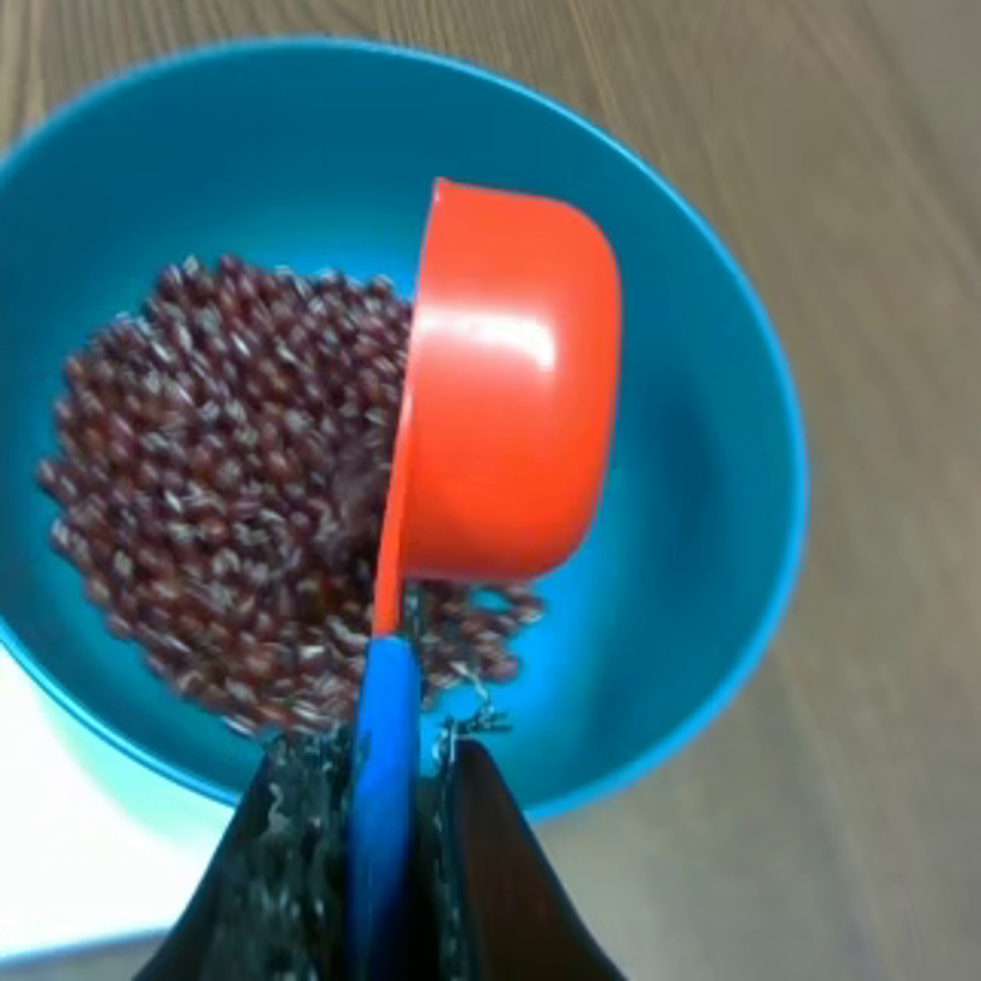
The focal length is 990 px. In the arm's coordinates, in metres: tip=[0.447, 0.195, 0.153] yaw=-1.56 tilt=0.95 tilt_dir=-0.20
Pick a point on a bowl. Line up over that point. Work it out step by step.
Bowl: pixel (726, 498)
Going straight down, the gripper lands at: (410, 791)
Offset right in the picture ≈ 0.088 m
Offset up in the picture ≈ 0.071 m
Picture right, in the arm's axes = (cos(yaw), sin(yaw)) = (cos(-1.56), sin(-1.56)) = (0.011, -1.000)
Picture up, in the arm's axes = (-sin(yaw), cos(yaw)) = (1.000, 0.011)
Move = offset right × picture right + offset up × picture up = 0.088 × (0.011, -1.000) + 0.071 × (1.000, 0.011) = (0.072, -0.087) m
Goal = tip + move = (0.447, 0.195) + (0.072, -0.087) = (0.519, 0.108) m
Distance to move = √(0.072² + (-0.087)²) = 0.113 m
Lined up already (within 0.02 m)? 0.113 ≥ 0.02, so no
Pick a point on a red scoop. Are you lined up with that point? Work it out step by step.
Red scoop: pixel (513, 403)
Going straight down, the gripper lands at: (410, 791)
Offset right in the picture ≈ 0.018 m
Offset up in the picture ≈ 0.052 m
Picture right, in the arm's axes = (cos(yaw), sin(yaw)) = (cos(-1.56), sin(-1.56)) = (0.011, -1.000)
Picture up, in the arm's axes = (-sin(yaw), cos(yaw)) = (1.000, 0.011)
Move = offset right × picture right + offset up × picture up = 0.018 × (0.011, -1.000) + 0.052 × (1.000, 0.011) = (0.052, -0.017) m
Goal = tip + move = (0.447, 0.195) + (0.052, -0.017) = (0.499, 0.178) m
Distance to move = √(0.052² + (-0.017)²) = 0.055 m
Lined up (within 0.02 m)? 0.055 ≥ 0.02, so no
